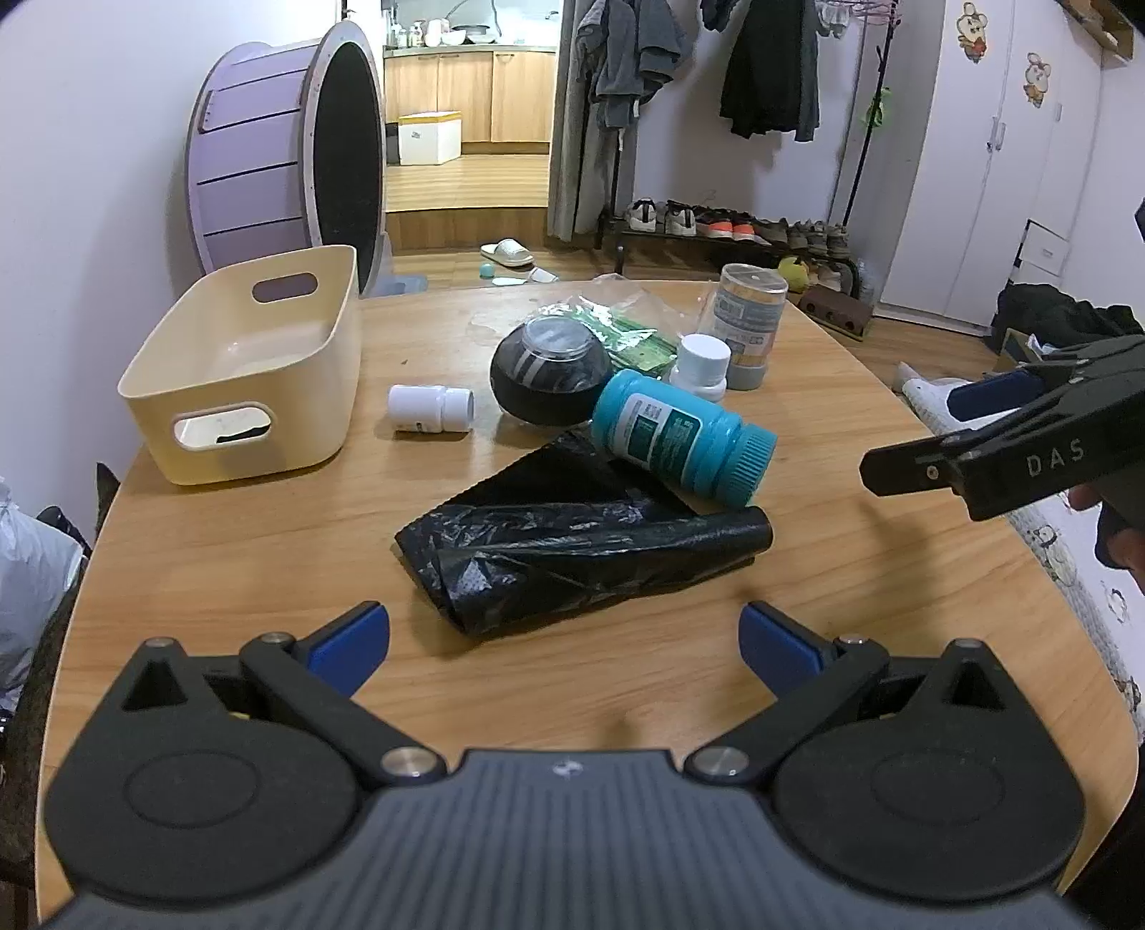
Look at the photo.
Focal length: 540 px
Operator: From this photo, how wide is the teal bottle at x=693, y=443? In inches, please. Roughly is fine.
Robot: 2 in.
Operator: If you measured straight from the teal bottle at x=693, y=443 to the small white bottle at x=698, y=373 with a ruler, what would you get? In inches, please. Roughly is fine.
Robot: 2 in.
Operator: camera to the cream plastic bin at x=244, y=382 distance pls
In inches, please. Roughly is fine.
Robot: 9 in.
Operator: The teal bottle at x=693, y=443, length end to end? In inches, please. Roughly is fine.
Robot: 4 in.
